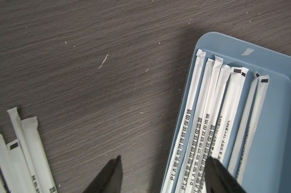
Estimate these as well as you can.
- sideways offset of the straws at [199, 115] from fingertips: Right: 55 millimetres
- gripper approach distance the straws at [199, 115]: 109 millimetres
